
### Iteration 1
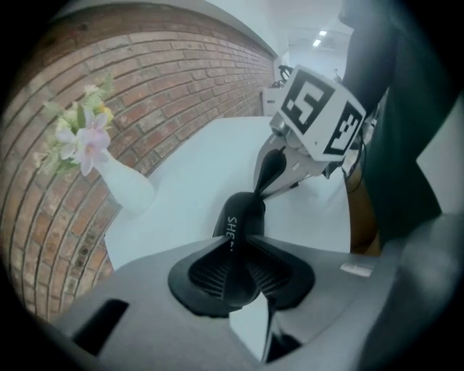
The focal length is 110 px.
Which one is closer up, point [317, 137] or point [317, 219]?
point [317, 137]
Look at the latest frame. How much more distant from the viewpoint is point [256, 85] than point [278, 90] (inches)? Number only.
9

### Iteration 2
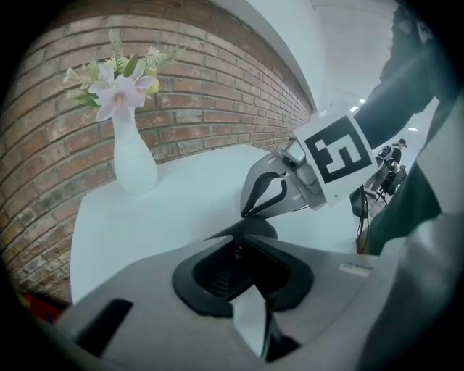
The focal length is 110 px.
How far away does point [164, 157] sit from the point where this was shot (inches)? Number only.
14
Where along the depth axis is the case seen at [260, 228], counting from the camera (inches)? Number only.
6
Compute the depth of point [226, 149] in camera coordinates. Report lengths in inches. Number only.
21
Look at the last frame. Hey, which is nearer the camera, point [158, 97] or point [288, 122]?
point [158, 97]

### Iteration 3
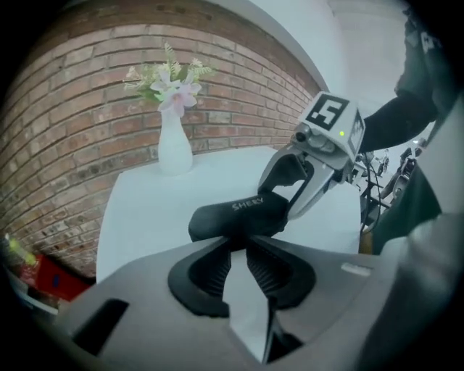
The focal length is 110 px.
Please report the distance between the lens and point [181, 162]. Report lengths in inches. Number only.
12
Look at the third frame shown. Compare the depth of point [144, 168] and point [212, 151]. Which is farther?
point [212, 151]
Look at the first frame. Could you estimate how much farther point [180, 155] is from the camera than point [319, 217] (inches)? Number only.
10
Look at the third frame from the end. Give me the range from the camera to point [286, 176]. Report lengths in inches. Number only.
6
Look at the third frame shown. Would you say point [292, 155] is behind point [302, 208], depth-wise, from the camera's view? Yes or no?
Yes.
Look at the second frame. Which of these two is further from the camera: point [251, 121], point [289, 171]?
point [251, 121]
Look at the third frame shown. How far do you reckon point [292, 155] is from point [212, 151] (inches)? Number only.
16
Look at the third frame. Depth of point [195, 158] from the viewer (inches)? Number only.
17
